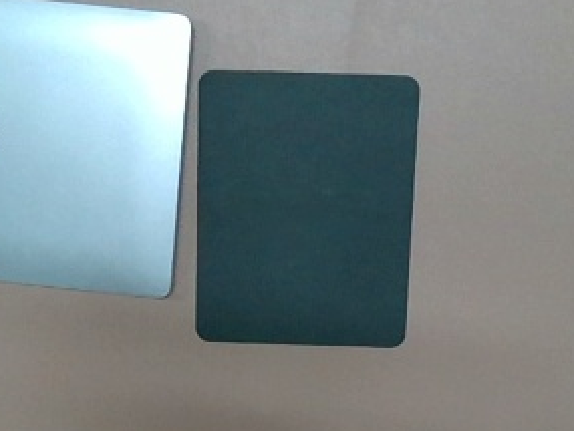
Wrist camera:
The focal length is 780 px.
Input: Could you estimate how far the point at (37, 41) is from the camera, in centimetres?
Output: 57.4 cm or so.
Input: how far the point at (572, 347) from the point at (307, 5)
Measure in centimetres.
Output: Roughly 33.2 cm in a straight line.
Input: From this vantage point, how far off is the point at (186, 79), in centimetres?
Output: Depth: 57.9 cm.
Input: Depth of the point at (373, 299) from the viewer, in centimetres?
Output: Approximately 60.3 cm.
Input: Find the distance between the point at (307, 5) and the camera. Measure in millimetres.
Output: Estimated at 580 mm.
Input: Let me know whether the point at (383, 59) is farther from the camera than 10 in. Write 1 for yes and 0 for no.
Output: 1
